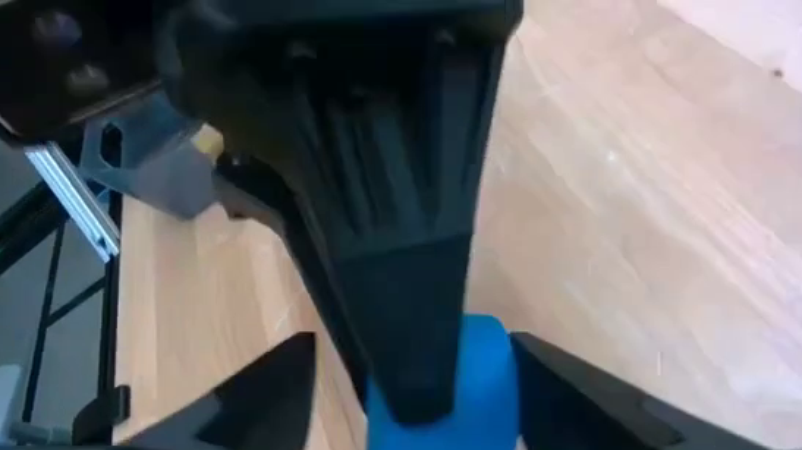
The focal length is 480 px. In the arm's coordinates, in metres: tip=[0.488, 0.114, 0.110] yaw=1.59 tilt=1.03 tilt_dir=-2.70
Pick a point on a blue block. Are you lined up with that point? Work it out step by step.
Blue block: pixel (462, 446)
Where the gripper would land if it went straight down: (411, 347)
Offset right in the image ≈ 0.009 m
Offset up in the image ≈ -0.021 m
Image right, in the arm's axes = (cos(yaw), sin(yaw)) = (cos(1.59), sin(1.59)) = (-0.019, 1.000)
Image up, in the arm's axes = (-sin(yaw), cos(yaw)) = (-1.000, -0.019)
Move = offset right × image right + offset up × image up = 0.009 × (-0.019, 1.000) + (-0.021) × (-1.000, -0.019) = (0.021, 0.009) m
New position = tip + move = (0.488, 0.114) + (0.021, 0.009) = (0.509, 0.123) m
Distance to move = √(0.021² + 0.009²) = 0.023 m
Lined up (within 0.02 m)? 0.023 ≥ 0.02, so no
